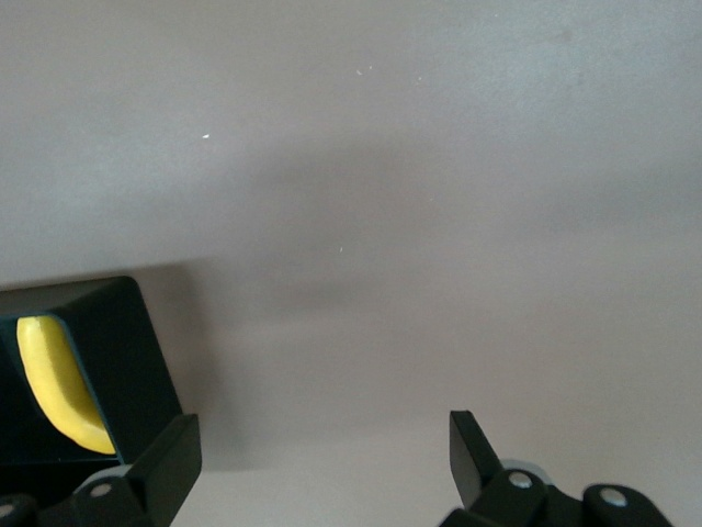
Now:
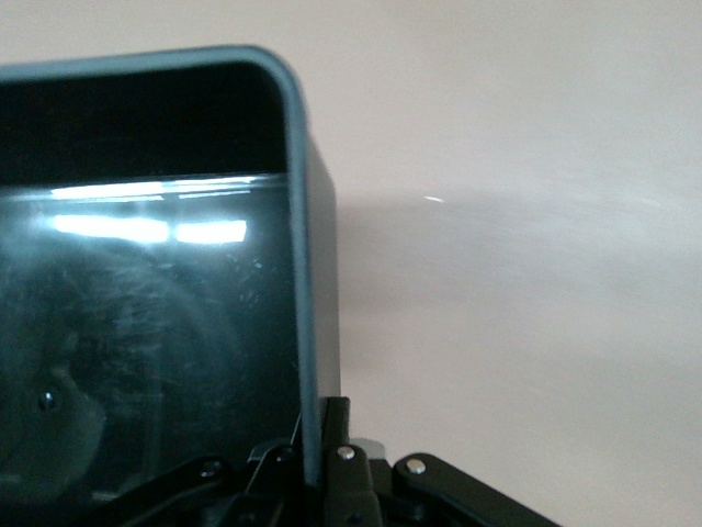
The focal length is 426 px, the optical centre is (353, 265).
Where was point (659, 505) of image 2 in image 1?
[462, 297]
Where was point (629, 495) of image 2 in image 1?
[438, 298]
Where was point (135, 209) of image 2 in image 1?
out of view
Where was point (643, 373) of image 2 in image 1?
[410, 206]
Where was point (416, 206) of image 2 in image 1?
[198, 144]
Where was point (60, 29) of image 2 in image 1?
out of view
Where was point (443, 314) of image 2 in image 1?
[253, 215]
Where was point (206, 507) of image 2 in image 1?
on the gripper
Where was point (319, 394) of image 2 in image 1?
on the gripper
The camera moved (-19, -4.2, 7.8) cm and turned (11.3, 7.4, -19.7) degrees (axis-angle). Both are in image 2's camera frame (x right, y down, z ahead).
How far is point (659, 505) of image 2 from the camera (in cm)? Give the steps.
Same point in image 1: (462, 297)
Lens distortion: small
Corrected for the turn = (462, 297) rotated by (-11.3, -7.4, 19.7) degrees = (377, 407)
Shift in x = 377 - 659 = -282 px
Pixels from centre = 377 - 353 = 24 px
Depth = (focal length · move right - pixels from centre · move ahead) / shift = (426 · (-19) - 24 · 7.8) / (-282) = (-8094 - 187.2) / (-282) = -8281.2 / (-282) = 29.4 cm
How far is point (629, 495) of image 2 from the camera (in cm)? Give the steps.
Same point in image 1: (438, 298)
Lens distortion: small
Corrected for the turn = (438, 298) rotated by (-11.3, -7.4, 19.7) degrees = (354, 401)
Shift in x = 354 - 629 = -275 px
Pixels from centre = 354 - 353 = 1 px
Depth = (focal length · move right - pixels from centre · move ahead) / shift = (426 · (-19) - 1 · 7.8) / (-275) = (-8094 - 7.8) / (-275) = -8101.8 / (-275) = 29.5 cm
